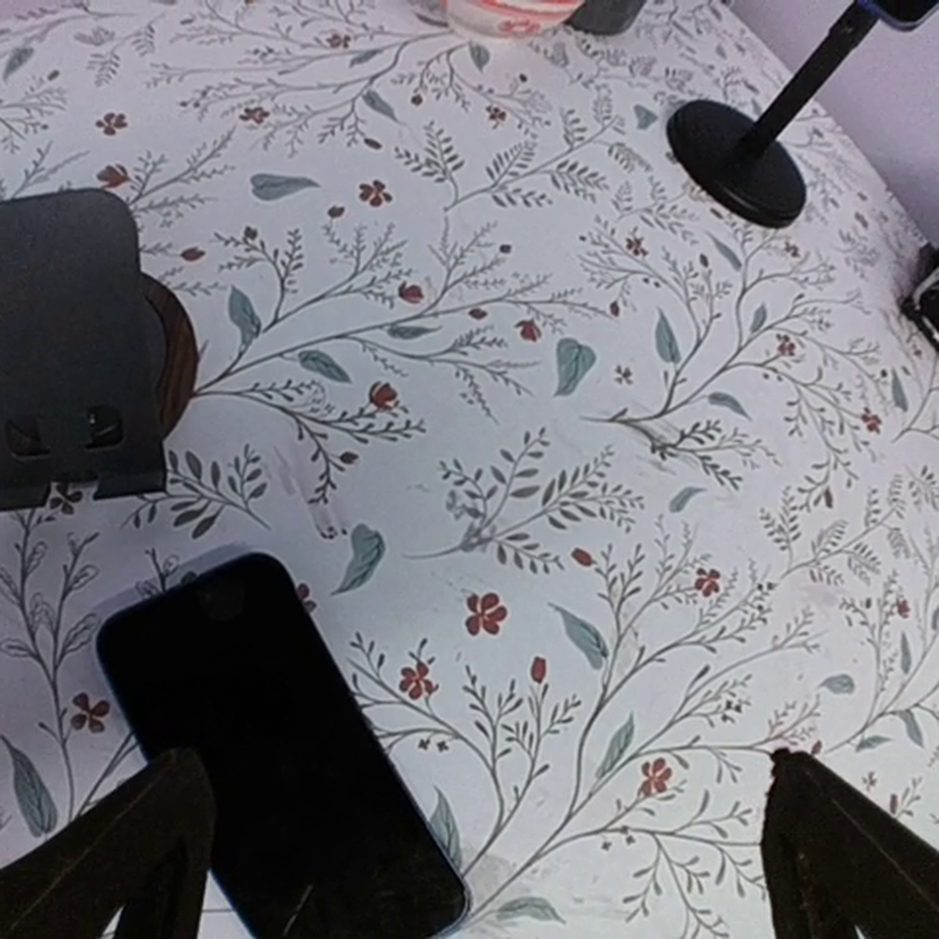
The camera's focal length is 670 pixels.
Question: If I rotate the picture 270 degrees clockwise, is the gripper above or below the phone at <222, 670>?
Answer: above

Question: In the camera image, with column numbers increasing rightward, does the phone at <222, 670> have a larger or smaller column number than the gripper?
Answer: smaller

